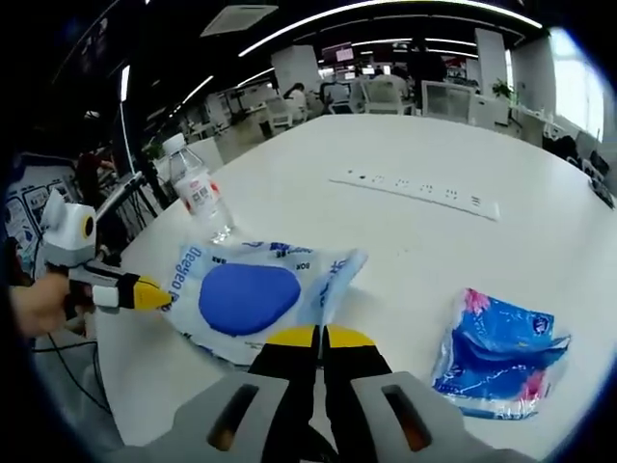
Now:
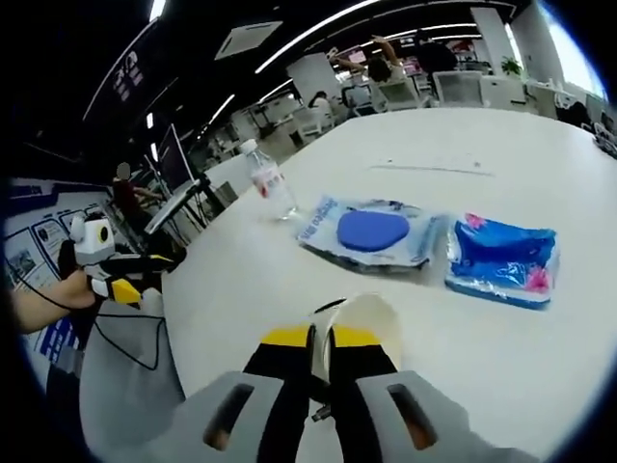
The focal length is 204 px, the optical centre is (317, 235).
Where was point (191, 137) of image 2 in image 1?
[163, 114]
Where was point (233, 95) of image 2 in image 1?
[212, 76]
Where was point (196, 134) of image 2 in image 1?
[168, 112]
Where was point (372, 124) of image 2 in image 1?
[342, 126]
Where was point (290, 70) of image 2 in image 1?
[274, 58]
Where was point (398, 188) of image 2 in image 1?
[368, 222]
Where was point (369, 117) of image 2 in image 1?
[342, 116]
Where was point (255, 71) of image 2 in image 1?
[239, 54]
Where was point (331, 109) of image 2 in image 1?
[306, 103]
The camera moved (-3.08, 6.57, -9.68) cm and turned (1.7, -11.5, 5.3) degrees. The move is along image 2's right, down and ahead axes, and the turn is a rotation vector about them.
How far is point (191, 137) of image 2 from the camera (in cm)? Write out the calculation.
In image 1: (163, 114)
Lens distortion: too large to triangulate
Depth by eye ≈ 426.4 cm
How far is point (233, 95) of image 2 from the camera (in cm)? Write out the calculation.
In image 1: (212, 76)
Lens distortion: too large to triangulate
Depth by eye ≈ 417.8 cm
